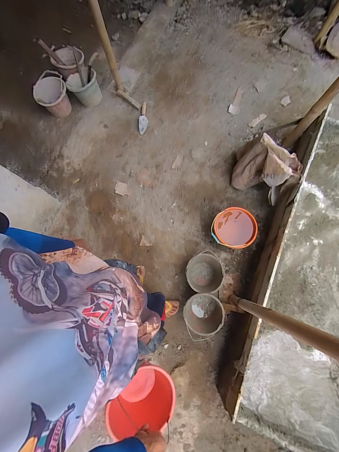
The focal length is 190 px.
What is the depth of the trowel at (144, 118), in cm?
168.4
